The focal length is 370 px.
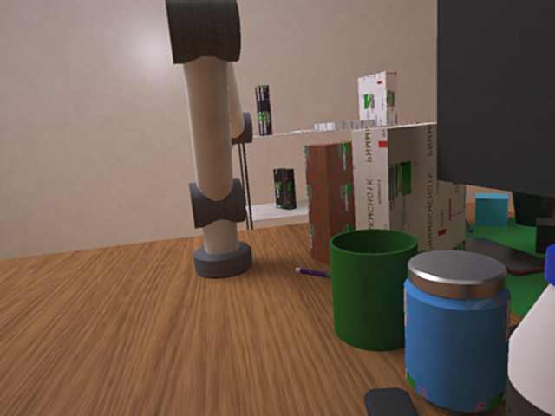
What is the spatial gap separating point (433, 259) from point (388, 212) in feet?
0.58

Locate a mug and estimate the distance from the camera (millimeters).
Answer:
(370,287), 352 millimeters

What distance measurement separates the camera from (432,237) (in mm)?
526

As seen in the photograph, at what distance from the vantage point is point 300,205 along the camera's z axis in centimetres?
164.7

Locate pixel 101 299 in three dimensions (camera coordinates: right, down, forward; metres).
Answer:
(-0.258, 0.134, 0.545)

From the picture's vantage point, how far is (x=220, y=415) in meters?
0.30

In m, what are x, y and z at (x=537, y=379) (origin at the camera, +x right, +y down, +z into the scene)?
(0.110, 0.073, 0.158)

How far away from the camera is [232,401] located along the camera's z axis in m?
0.31

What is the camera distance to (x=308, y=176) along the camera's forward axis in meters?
0.61

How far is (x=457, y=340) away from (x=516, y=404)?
3.68 inches

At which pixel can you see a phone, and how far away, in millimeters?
[507, 256], 550 millimeters

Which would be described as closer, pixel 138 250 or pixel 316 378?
pixel 316 378

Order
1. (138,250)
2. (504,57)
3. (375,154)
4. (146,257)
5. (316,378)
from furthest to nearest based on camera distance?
(138,250)
(146,257)
(375,154)
(504,57)
(316,378)

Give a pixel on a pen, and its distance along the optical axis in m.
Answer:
[313,272], 0.561 m

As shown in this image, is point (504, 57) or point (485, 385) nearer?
point (485, 385)

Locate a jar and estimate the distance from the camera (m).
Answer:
(457,329), 0.262 m

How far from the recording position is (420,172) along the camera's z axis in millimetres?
494

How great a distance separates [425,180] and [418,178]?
0.01 metres

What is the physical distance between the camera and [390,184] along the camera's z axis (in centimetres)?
46.7

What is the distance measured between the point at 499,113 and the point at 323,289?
0.30 metres

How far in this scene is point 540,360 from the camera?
0.517ft
